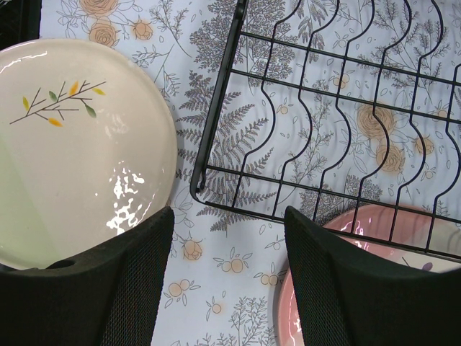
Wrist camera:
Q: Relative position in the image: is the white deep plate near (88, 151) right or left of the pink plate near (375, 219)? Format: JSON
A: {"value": "left"}
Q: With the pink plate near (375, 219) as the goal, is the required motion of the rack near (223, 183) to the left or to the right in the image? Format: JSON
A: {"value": "right"}
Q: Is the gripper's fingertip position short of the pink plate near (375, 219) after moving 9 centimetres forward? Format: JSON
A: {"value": false}
